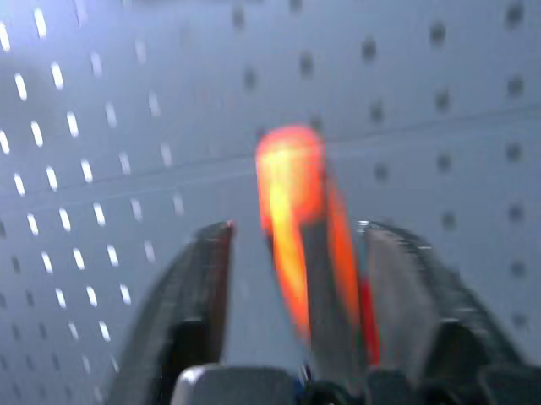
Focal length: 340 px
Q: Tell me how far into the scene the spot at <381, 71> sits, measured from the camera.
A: The depth is 14.2 centimetres.
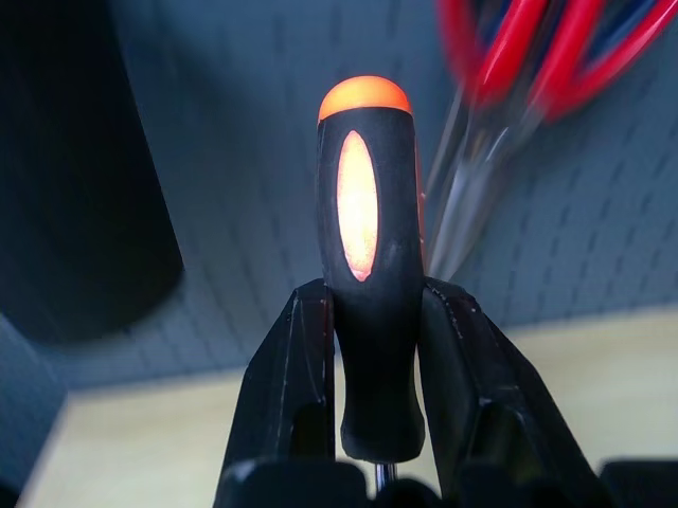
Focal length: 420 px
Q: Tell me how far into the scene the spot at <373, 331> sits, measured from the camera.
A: The depth is 9.0 centimetres.
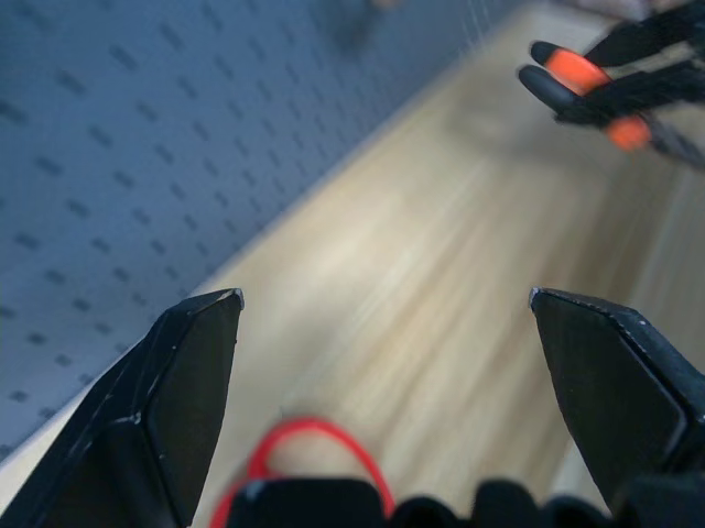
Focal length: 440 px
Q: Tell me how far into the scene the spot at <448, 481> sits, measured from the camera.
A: The depth is 24.1 centimetres.
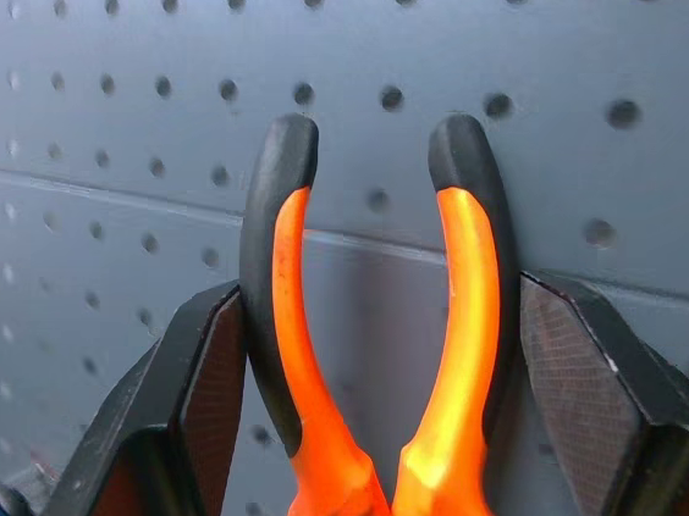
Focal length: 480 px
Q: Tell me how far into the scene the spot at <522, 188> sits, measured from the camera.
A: The depth is 10.7 centimetres.
